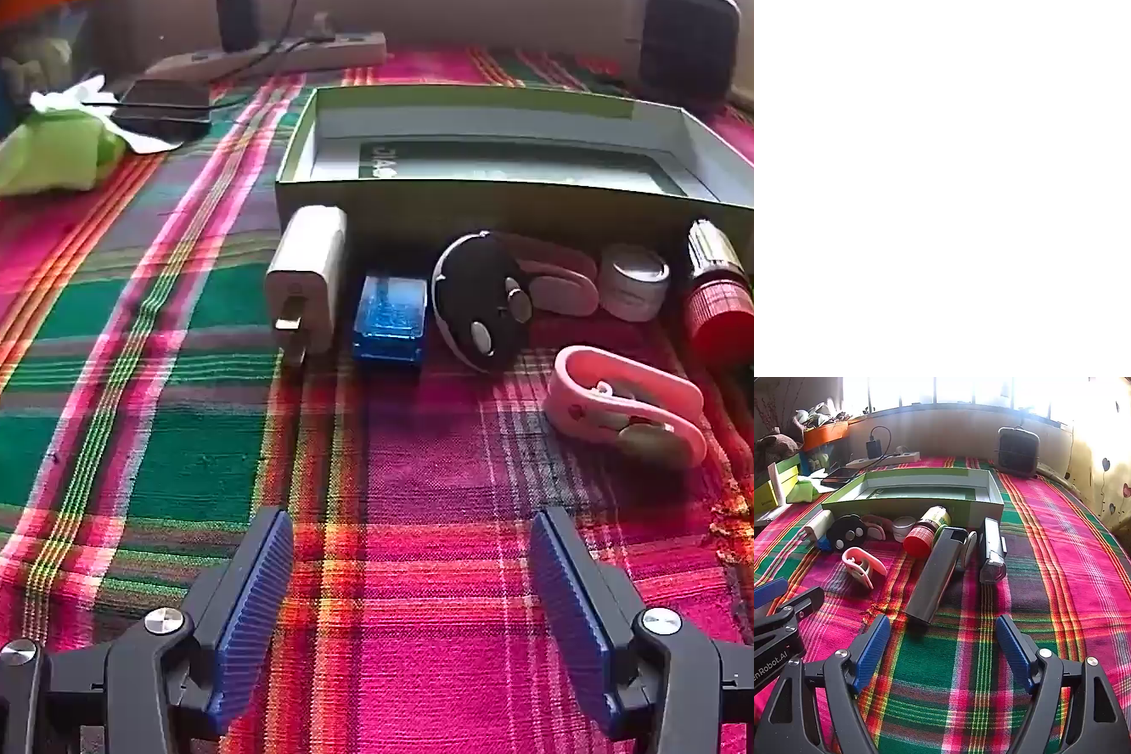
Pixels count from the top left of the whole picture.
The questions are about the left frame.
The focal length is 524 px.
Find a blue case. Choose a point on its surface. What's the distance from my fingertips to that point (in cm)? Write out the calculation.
Where the fingertips would meet: at (409, 520), depth ≈ 13.1 cm
Blue case: at (388, 315), depth ≈ 15.8 cm
Forward = object depth - fingertip depth = 15.8 - 13.1 = 2.7 cm
Right of the fingertips ≈ -0.6 cm
Down from the fingertips ≈ -5.6 cm
Straight-line distance = √(forward² + right² + down²) = √(2.7² + (-0.6)² + (-5.6)²) = 6.2 cm
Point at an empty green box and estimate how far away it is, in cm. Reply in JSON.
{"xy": [530, 209], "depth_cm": 18.4}
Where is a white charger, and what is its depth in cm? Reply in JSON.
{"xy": [310, 284], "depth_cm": 14.8}
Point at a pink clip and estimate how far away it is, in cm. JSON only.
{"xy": [623, 408], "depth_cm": 13.2}
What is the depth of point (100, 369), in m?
0.16
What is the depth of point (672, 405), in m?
0.14
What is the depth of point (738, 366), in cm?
16.4
